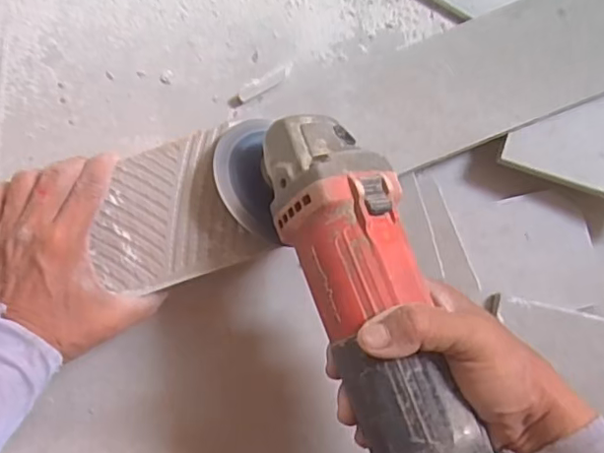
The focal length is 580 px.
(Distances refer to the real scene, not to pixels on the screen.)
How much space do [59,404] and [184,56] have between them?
0.974 ft

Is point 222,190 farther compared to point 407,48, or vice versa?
point 407,48

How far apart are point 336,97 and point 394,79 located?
0.049 m

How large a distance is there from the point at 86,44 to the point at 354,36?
22.2cm

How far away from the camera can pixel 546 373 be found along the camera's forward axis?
1.000 feet

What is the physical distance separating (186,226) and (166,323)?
0.092 meters

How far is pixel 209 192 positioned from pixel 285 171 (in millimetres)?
77

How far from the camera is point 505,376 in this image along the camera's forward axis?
0.956ft

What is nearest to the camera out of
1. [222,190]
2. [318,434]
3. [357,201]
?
[357,201]

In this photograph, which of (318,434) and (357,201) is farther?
(318,434)

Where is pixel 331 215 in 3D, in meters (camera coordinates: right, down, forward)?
(0.016, -0.006, 0.323)

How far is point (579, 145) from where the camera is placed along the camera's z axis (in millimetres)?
455

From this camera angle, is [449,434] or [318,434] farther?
[318,434]

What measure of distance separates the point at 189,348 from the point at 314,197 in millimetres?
188

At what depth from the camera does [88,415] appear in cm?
43.2

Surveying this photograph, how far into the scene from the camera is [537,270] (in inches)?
18.26

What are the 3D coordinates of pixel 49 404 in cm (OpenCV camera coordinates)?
(-19.8, 14.0, 43.4)

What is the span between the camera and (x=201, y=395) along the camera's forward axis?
1.445 ft

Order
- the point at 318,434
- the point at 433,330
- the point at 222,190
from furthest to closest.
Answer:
the point at 318,434, the point at 222,190, the point at 433,330

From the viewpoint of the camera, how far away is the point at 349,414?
1.068 feet

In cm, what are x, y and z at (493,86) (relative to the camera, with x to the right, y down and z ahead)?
(14.4, -10.7, 45.5)

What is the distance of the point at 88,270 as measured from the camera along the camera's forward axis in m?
0.362

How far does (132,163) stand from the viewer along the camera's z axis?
1.293 ft
